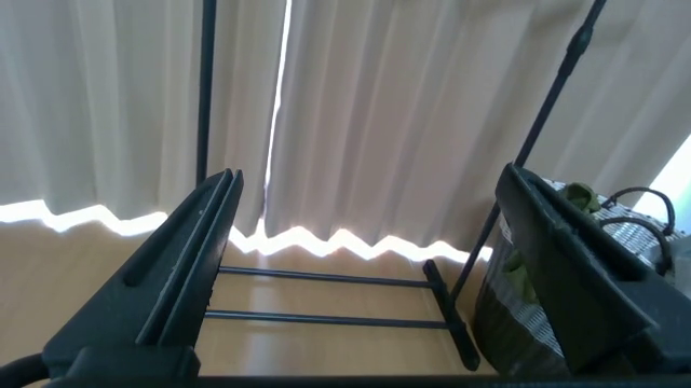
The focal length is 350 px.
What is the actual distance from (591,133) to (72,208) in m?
1.667

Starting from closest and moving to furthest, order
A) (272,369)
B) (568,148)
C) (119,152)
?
(272,369) < (119,152) < (568,148)

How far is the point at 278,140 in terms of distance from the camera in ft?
3.366

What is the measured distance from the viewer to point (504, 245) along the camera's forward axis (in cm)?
92.3

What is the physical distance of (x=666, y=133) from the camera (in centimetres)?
120.0

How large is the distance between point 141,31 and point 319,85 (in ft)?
1.461

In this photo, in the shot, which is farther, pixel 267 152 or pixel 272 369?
pixel 267 152

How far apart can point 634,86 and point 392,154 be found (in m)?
0.781

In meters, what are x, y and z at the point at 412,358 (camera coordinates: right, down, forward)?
(0.187, 0.443, 0.929)

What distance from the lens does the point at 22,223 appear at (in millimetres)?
1044

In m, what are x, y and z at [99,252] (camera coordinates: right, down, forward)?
(-0.693, 0.180, 1.014)

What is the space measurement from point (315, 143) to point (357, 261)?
0.431 m

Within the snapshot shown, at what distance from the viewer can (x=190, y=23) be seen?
0.842 m

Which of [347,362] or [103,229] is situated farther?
[103,229]

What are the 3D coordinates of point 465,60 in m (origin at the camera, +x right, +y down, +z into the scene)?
(0.344, -0.359, 0.985)

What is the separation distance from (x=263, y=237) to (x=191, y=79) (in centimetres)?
53.8

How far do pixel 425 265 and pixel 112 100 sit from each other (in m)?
1.071

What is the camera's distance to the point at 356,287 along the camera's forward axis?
3.639 ft

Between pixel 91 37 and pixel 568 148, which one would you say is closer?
pixel 91 37

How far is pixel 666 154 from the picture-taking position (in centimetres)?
125.0

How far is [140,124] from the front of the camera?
972mm

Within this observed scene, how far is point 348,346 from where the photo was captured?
92.4 cm

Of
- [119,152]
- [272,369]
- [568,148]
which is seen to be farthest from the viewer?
[568,148]
